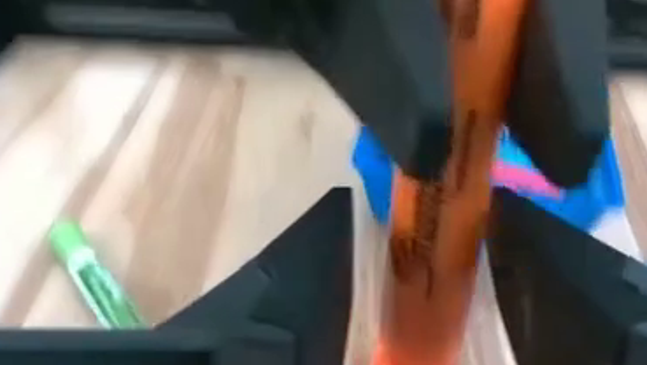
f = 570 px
A caption banner slides in from one edge of the photo. From which edge, top or bottom, must it come to cover the green-and-white marker at [107, 299] before the green cap at [69, 243]? Format: JSON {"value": "bottom"}
If the green-and-white marker at [107, 299] were pushed sideways toward the image's middle, would it go right or left? Format: JSON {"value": "right"}
Which way, right or left, should a helper shove the green-and-white marker at [107, 299], as seen by the camera, so the gap between it and the gripper shrinks? Format: JSON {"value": "right"}
A graduated filter darkens the photo progressively toward its top edge. Which of the green-and-white marker at [107, 299] or the green cap at [69, 243] gets darkened more? Format: JSON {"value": "the green cap"}
